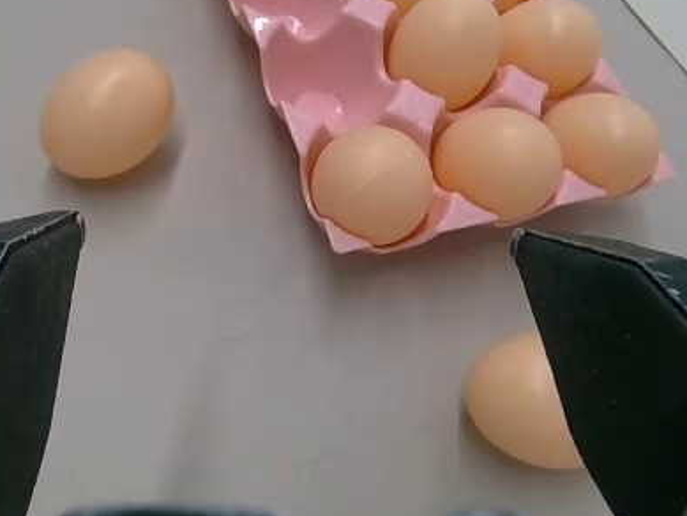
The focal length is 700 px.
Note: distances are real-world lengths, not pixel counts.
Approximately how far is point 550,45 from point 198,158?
13.5 cm

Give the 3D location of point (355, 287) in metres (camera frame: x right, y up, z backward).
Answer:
(0.004, -0.009, -0.234)

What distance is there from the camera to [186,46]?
0.273 metres

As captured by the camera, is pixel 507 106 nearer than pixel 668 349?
No

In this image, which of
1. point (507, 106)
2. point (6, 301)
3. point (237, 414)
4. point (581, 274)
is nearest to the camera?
point (6, 301)

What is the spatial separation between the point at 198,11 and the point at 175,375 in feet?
0.539

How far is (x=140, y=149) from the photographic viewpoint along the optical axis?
220mm

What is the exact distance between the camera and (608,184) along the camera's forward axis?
25.1 centimetres

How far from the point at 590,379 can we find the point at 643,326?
0.55 inches

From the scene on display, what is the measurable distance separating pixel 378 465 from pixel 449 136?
108 mm

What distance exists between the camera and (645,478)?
0.262 ft

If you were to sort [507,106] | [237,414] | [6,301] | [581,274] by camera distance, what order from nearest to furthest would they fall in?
[6,301]
[581,274]
[237,414]
[507,106]

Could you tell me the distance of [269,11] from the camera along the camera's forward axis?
0.270m

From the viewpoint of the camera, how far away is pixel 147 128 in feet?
0.718

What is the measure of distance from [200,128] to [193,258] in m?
0.057

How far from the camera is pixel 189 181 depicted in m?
0.237

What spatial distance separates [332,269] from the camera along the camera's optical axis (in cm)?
23.6

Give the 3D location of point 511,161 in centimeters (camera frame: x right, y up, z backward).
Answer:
(5.2, 3.1, -22.6)

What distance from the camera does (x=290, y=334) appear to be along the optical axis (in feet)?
0.715

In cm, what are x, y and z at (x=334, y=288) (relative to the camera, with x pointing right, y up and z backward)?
(-0.3, -1.0, -23.2)

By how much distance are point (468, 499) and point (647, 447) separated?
13.4 centimetres

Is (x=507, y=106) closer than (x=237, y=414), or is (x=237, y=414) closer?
(x=237, y=414)

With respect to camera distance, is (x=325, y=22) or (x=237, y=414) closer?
(x=237, y=414)
